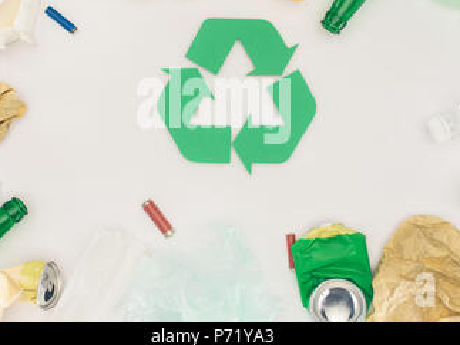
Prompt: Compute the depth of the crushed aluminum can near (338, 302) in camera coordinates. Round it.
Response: 61 cm

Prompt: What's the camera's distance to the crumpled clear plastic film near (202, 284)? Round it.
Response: 65 cm

